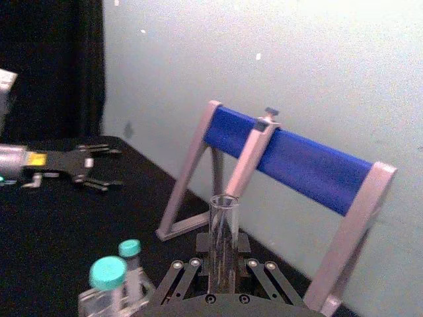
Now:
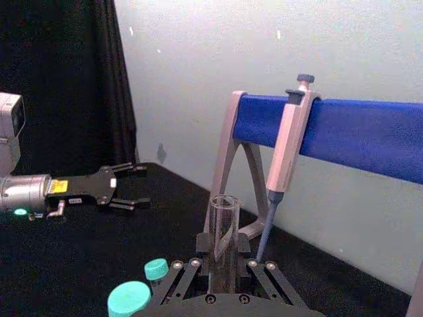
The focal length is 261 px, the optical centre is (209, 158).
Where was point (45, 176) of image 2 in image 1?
[23, 147]
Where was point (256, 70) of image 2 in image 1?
[233, 80]
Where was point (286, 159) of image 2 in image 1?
[246, 171]
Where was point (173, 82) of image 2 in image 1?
[152, 66]
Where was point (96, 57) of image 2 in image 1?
[73, 18]
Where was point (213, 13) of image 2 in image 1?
[203, 15]
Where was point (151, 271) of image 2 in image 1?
[126, 250]
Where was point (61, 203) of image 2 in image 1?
[36, 176]
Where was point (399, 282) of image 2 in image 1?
[310, 272]
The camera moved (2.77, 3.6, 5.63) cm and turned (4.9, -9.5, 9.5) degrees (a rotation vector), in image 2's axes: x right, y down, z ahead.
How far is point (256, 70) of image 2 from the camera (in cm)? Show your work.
Match in image 1: (233, 80)
Lens distortion: small
Corrected for the turn = (233, 80) rotated by (-4.9, 9.5, -9.5) degrees = (265, 96)
Parallax in y = 96 - 70 = 26 px
Pixels from centre = 96 - 158 = -62 px
Depth = (focal length * move down - pixels from centre * move ahead) / parallax = (261 * 3.6 - (-62) * 5.63) / 26 = (939.6 - (-349.06)) / 26 = 1288.66 / 26 = 49.6 cm
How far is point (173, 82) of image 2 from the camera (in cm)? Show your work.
Match in image 1: (152, 66)
Lens distortion: small
Corrected for the turn = (152, 66) rotated by (-4.9, 9.5, -9.5) degrees = (185, 99)
Parallax in y = 99 - 82 = 17 px
Pixels from centre = 99 - 158 = -59 px
Depth = (focal length * move down - pixels from centre * move ahead) / parallax = (261 * 3.6 - (-59) * 5.63) / 17 = (939.6 - (-332.17)) / 17 = 1271.77 / 17 = 74.8 cm
